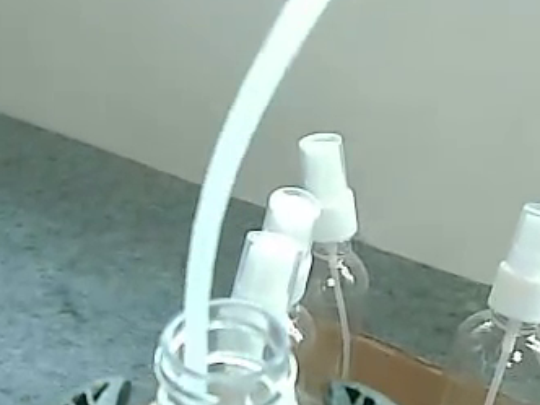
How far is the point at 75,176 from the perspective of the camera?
57.3 cm

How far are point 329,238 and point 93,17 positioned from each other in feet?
1.190

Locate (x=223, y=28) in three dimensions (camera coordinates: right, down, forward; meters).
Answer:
(-0.033, -0.124, 0.532)

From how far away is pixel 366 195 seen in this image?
0.520 meters

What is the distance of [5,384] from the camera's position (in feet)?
1.167

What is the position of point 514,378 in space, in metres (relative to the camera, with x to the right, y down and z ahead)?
(0.096, 0.069, 0.286)

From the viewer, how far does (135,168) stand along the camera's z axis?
23.55 inches

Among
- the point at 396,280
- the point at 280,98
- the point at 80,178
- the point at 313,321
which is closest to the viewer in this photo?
the point at 313,321

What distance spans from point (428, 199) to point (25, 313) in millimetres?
269

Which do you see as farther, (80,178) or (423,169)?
(80,178)

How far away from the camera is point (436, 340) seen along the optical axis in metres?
0.433

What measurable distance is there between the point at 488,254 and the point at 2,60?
441mm

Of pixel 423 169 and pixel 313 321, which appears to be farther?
pixel 423 169

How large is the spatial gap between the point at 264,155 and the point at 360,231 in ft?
0.301

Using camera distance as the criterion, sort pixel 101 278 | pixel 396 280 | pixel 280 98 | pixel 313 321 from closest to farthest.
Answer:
1. pixel 313 321
2. pixel 101 278
3. pixel 396 280
4. pixel 280 98

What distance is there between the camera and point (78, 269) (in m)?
0.456

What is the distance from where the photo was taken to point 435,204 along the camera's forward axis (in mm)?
497

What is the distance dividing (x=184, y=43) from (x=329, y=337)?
0.966 feet

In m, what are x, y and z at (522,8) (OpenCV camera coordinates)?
(0.144, -0.110, 0.432)

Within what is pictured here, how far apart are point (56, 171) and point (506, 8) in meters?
0.346

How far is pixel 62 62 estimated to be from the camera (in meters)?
0.616

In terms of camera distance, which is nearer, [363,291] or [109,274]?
[363,291]

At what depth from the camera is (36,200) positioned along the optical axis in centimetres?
53.0
